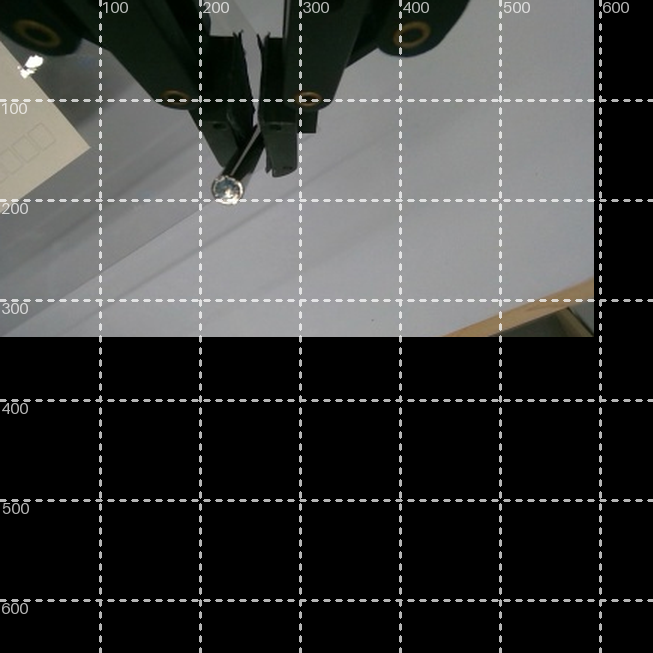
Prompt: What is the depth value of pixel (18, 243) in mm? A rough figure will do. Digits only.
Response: 238

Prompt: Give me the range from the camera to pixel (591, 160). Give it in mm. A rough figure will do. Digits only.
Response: 212

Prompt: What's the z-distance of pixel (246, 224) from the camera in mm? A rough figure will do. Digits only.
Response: 233

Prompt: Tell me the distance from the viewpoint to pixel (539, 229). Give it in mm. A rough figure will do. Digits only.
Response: 239

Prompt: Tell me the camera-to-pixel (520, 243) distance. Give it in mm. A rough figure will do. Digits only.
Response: 245

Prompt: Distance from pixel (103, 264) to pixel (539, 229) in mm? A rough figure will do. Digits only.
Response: 337

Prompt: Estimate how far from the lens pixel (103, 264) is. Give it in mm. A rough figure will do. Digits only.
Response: 249

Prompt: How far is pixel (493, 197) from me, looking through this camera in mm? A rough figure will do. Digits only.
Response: 224

